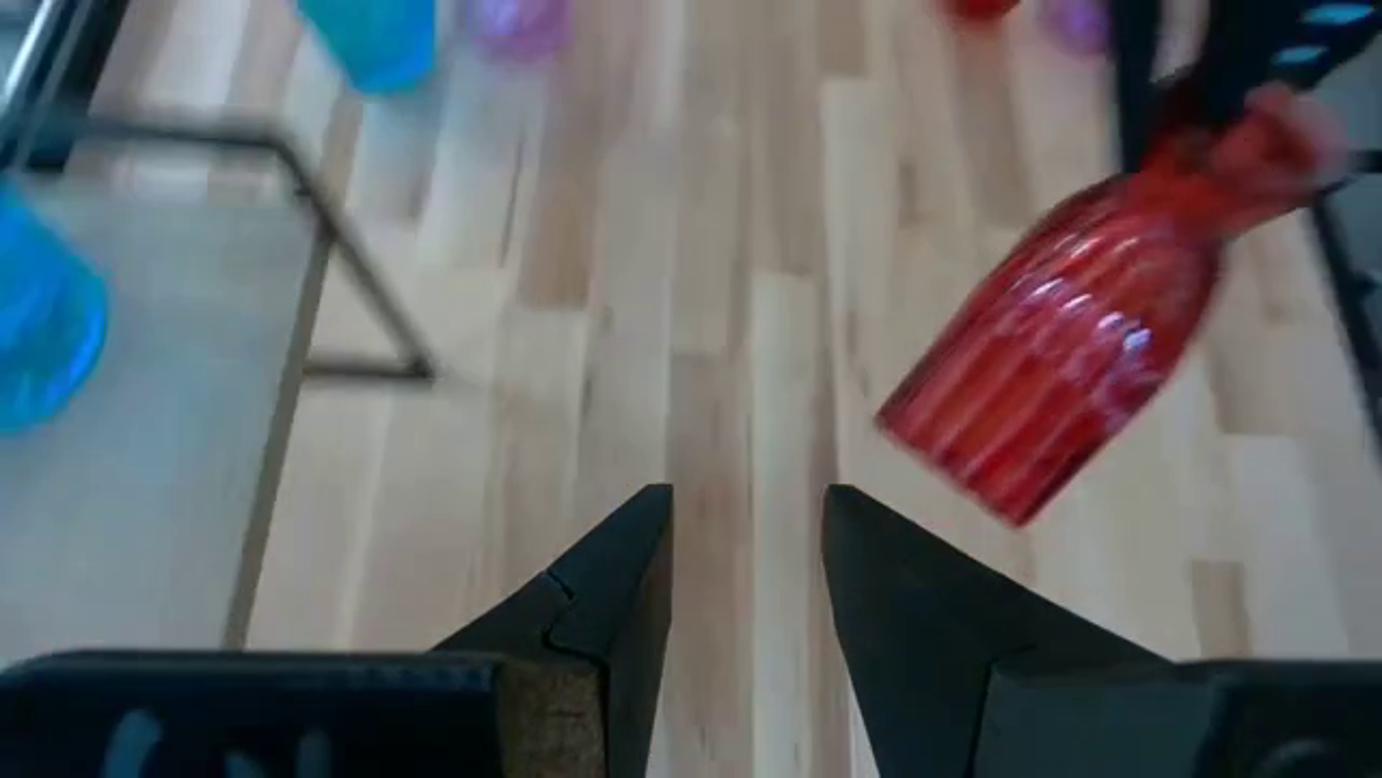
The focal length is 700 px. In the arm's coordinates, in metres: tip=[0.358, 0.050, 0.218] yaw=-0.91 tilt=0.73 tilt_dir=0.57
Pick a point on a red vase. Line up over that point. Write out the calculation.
Red vase: pixel (1048, 364)
Spot straight below the gripper: (681, 622)
Error right in the image ~ 0.074 m
Error up in the image ~ 0.044 m
Image right, in the arm's axes = (cos(yaw), sin(yaw)) = (cos(-0.91), sin(-0.91)) = (0.614, -0.790)
Image up, in the arm's axes = (-sin(yaw), cos(yaw)) = (0.790, 0.614)
Move = error right * image right + error up * image up = 0.074 * (0.614, -0.790) + 0.044 * (0.790, 0.614) = (0.080, -0.031) m
New position = tip + move = (0.358, 0.050) + (0.080, -0.031) = (0.438, 0.019) m
Length of the move = sqrt(0.080**2 + (-0.031)**2) = 0.086 m
Lined up to begin with (within 0.02 m)? 0.086 >= 0.02, so no
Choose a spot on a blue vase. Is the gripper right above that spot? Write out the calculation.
Blue vase: pixel (400, 44)
Spot straight below the gripper: (681, 622)
Error right in the image ~ -0.154 m
Error up in the image ~ 0.289 m
Image right, in the arm's axes = (cos(yaw), sin(yaw)) = (cos(-0.91), sin(-0.91)) = (0.614, -0.790)
Image up, in the arm's axes = (-sin(yaw), cos(yaw)) = (0.790, 0.614)
Move = error right * image right + error up * image up = -0.154 * (0.614, -0.790) + 0.289 * (0.790, 0.614) = (0.134, 0.299) m
New position = tip + move = (0.358, 0.050) + (0.134, 0.299) = (0.492, 0.349) m
Length of the move = sqrt(0.134**2 + 0.299**2) = 0.328 m
Lined up (within 0.02 m)? 0.328 >= 0.02, so no
